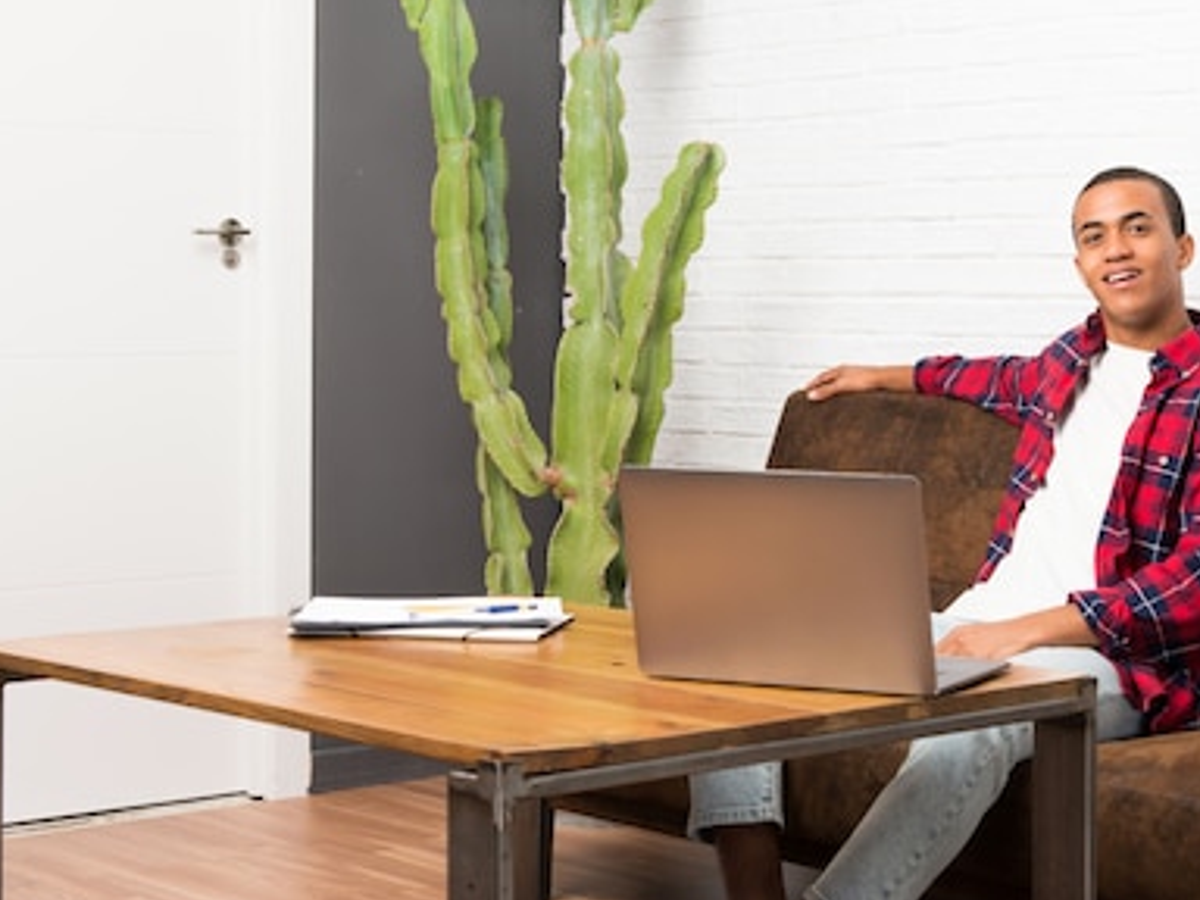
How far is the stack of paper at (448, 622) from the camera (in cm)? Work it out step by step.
Endpoints: (289, 618), (571, 618)
True size ≈ 31.7 cm
Size in the image = 571 − 289 = 282 px
Focal length ≈ 2540 px
Distance = focal length × true size / size in the image = 2540 × 31.7 / 282 = 285.5 cm
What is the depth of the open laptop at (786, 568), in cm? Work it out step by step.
Endpoints: (637, 660), (1003, 667)
True size ≈ 35.1 cm
Size in the image = √((1003 − 637)² + (667 − 660)²) = 366 px
Distance = focal length × true size / size in the image = 2540 × 35.1 / 366 = 243.6 cm
